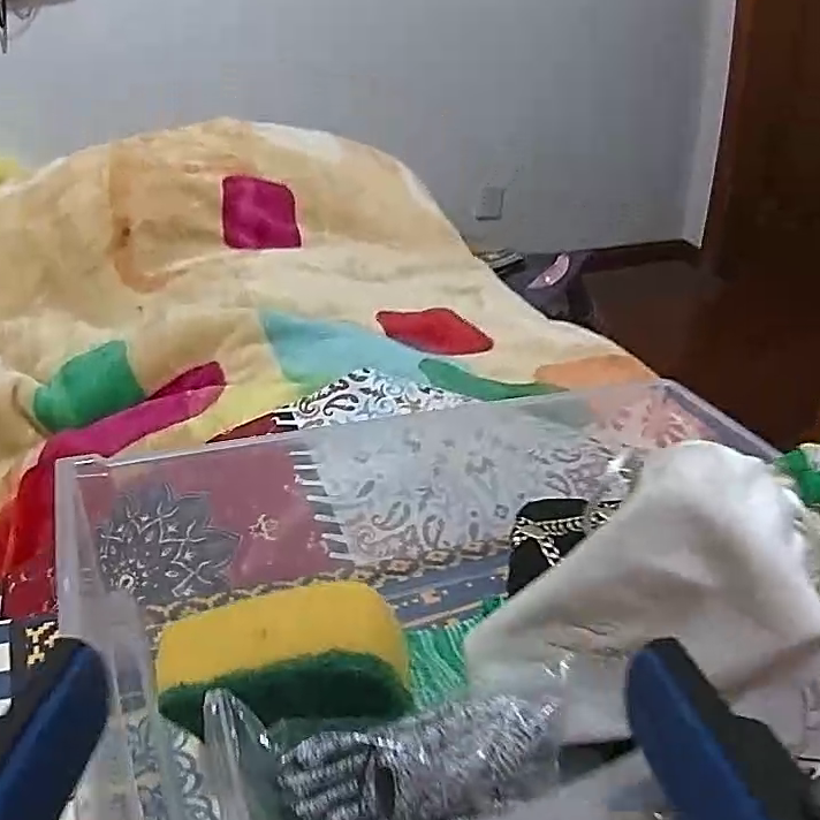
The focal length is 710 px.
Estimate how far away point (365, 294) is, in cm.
67.5
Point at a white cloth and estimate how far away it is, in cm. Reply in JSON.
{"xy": [710, 555], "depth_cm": 15.3}
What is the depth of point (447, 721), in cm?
16.6
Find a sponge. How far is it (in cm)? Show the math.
Pixel: (319, 648)
Edges: (276, 591), (286, 719)
Span in pixels = √((286 − 276)² + (719 − 591)²) = 128 px
Physical span ≈ 3.3 cm
Depth = focal length × physical span / span in pixels = 710 × 3.3 / 128 = 18.3 cm
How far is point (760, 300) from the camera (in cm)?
199.2
